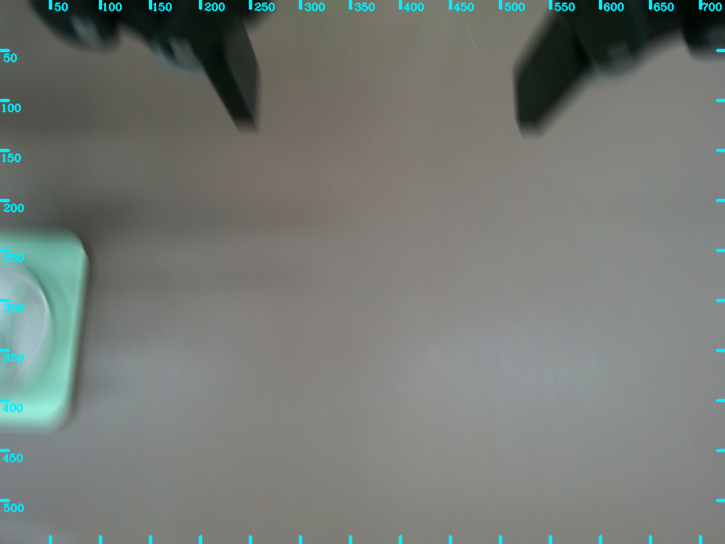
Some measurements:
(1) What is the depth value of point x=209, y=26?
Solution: about 9.8 centimetres
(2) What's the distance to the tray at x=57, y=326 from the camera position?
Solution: about 62.2 centimetres
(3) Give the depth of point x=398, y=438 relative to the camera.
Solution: about 59.6 centimetres
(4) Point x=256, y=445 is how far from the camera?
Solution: about 59.9 centimetres
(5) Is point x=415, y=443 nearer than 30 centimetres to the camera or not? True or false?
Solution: false
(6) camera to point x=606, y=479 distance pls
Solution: about 58.2 centimetres
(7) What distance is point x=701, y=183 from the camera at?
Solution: about 63.6 centimetres
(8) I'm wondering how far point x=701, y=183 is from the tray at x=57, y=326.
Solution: about 95.6 centimetres
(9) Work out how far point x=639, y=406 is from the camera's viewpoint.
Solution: about 59.5 centimetres
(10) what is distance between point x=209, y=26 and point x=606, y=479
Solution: about 69.5 centimetres
